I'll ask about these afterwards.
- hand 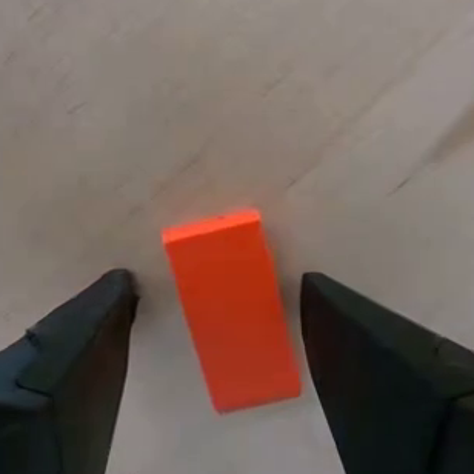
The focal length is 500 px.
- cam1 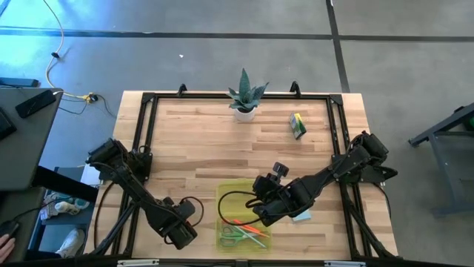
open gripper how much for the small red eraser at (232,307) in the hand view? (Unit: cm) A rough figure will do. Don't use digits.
Two centimetres
